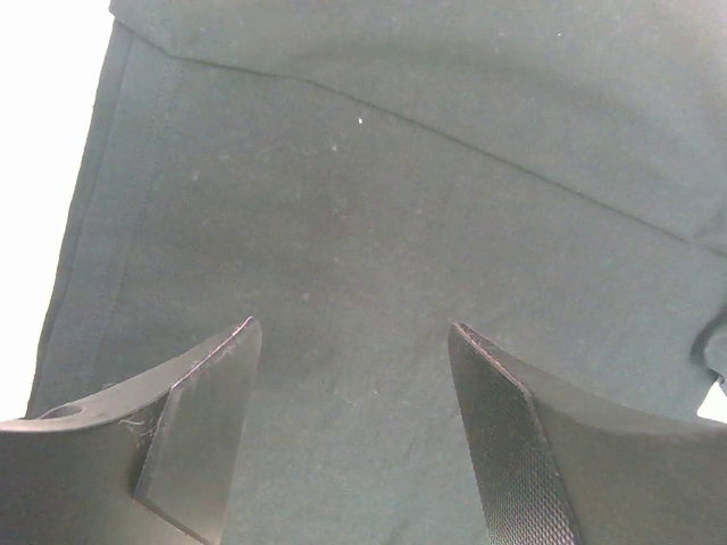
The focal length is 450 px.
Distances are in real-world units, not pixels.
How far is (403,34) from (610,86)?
11.8 cm

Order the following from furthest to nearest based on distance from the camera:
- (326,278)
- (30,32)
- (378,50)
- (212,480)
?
(326,278)
(378,50)
(30,32)
(212,480)

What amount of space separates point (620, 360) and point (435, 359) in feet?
0.464

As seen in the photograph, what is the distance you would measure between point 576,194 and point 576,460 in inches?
8.49

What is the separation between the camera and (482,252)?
0.238 metres

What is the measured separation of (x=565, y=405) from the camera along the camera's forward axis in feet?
0.254

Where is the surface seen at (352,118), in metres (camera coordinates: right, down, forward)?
(-0.001, -0.070, 0.197)

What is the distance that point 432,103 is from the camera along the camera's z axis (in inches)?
8.06

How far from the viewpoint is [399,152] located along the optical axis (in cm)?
20.8

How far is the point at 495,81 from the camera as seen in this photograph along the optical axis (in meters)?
0.210

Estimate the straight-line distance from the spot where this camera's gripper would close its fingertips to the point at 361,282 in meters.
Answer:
0.075

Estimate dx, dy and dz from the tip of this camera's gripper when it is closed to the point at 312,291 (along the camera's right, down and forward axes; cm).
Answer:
(-1.9, -1.1, 6.7)

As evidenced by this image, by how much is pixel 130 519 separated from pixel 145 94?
0.155 metres

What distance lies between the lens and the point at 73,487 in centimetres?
5.5

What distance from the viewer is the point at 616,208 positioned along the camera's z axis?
255mm

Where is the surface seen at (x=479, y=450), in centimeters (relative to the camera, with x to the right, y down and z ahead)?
(3.2, 4.4, 11.2)

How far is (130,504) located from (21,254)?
15.2 centimetres

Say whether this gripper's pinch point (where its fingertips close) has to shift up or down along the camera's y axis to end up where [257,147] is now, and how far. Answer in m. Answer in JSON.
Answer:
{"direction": "up", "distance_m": 0.073}

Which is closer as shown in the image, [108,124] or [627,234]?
[108,124]

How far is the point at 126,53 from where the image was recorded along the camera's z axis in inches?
6.49

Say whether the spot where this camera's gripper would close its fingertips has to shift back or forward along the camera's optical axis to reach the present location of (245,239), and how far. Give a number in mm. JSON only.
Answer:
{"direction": "forward", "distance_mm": 50}

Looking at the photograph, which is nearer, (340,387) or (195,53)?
(195,53)

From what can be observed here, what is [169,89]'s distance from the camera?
17.2 cm

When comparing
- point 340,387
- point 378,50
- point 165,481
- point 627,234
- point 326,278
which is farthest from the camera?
point 627,234

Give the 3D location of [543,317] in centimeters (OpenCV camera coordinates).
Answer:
(11.3, 2.4, 26.6)

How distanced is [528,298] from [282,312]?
0.142 metres
